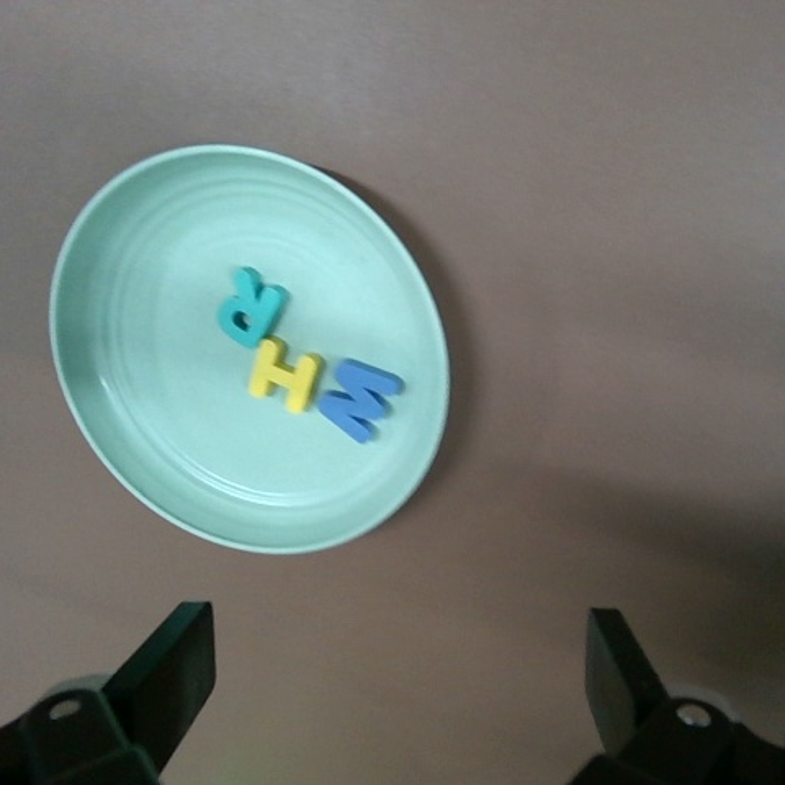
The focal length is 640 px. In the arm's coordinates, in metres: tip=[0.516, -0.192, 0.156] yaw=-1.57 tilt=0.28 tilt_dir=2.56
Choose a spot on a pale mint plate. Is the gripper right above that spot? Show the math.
Pale mint plate: at (141, 408)
Where the gripper would land: (471, 422)
Error right in the image ≈ -0.177 m
Error up in the image ≈ 0.003 m
Image right, in the arm's axes = (cos(yaw), sin(yaw)) = (cos(-1.57), sin(-1.57)) = (0.001, -1.000)
Image up, in the arm's axes = (-sin(yaw), cos(yaw)) = (1.000, 0.001)
Move = error right × image right + error up × image up = -0.177 × (0.001, -1.000) + 0.003 × (1.000, 0.001) = (0.003, 0.177) m
Goal = tip + move = (0.516, -0.192) + (0.003, 0.177) = (0.519, -0.015) m
Distance to move = √(0.003² + 0.177²) = 0.177 m
Lined up (within 0.02 m)? 0.177 ≥ 0.02, so no
